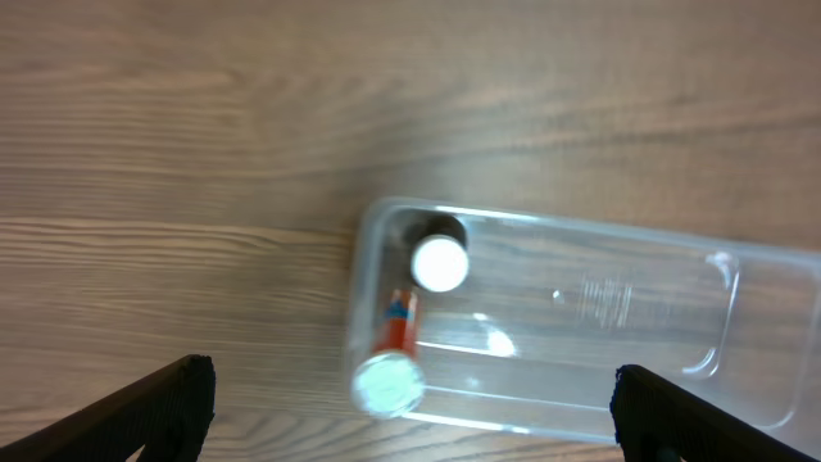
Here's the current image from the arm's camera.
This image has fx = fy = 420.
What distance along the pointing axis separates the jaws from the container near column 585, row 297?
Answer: 21.8 cm.
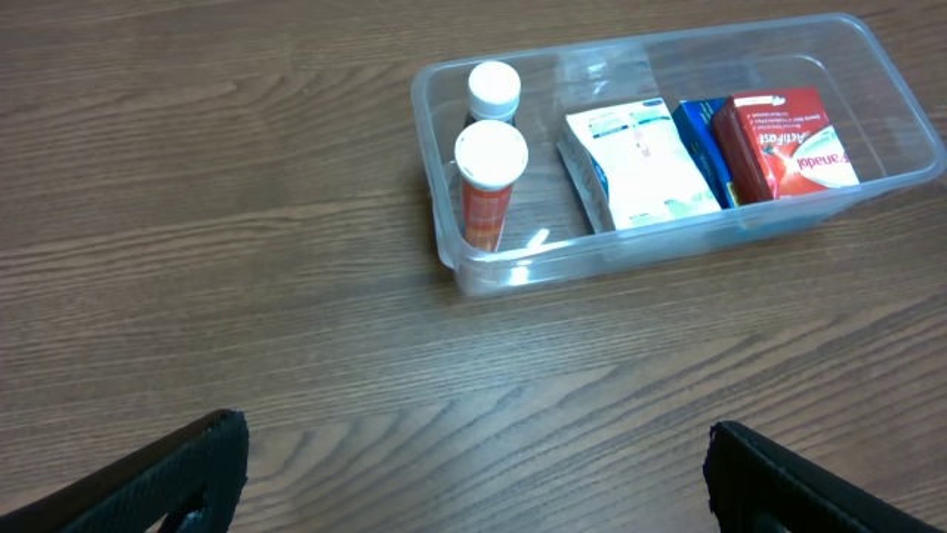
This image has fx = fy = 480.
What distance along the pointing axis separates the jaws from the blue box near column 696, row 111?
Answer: 31.7 cm.
